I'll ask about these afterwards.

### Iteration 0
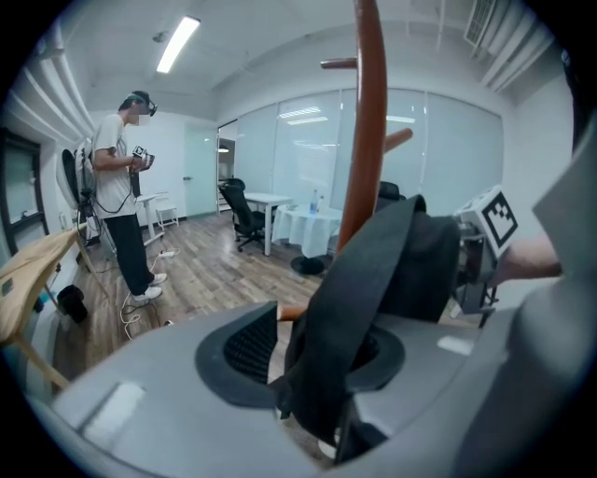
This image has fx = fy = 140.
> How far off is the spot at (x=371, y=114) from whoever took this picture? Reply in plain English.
It's 0.10 metres away.
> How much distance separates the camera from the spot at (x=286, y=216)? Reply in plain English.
About 1.32 metres from the camera.
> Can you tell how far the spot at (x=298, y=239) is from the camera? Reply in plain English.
That's 1.31 metres.

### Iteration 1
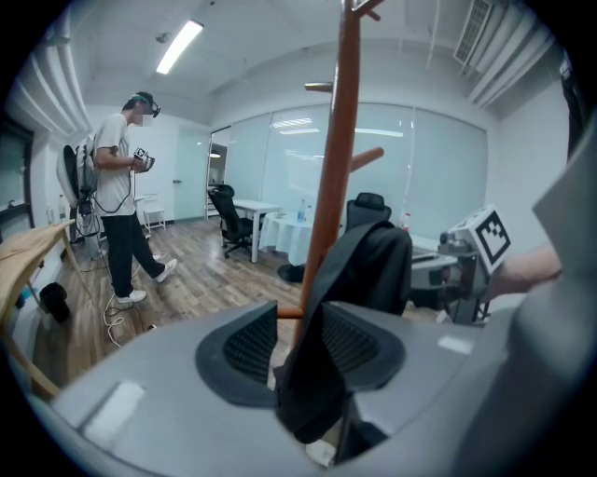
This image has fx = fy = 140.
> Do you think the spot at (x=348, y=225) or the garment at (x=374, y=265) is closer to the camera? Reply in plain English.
Going with the garment at (x=374, y=265).
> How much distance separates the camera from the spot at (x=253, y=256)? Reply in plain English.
Roughly 1.88 metres from the viewpoint.
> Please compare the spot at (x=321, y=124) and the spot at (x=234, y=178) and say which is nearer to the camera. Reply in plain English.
Going with the spot at (x=321, y=124).
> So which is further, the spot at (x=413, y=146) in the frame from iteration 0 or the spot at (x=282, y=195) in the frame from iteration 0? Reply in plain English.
Probably the spot at (x=282, y=195) in the frame from iteration 0.
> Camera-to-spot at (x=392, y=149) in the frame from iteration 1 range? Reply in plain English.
I'd say 1.45 metres.
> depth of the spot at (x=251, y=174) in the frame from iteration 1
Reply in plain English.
Approximately 2.48 metres.
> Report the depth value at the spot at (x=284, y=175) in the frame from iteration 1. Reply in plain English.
Its depth is about 2.19 metres.
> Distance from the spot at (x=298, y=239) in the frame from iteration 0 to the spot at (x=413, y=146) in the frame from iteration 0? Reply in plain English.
I'd say 1.78 metres.
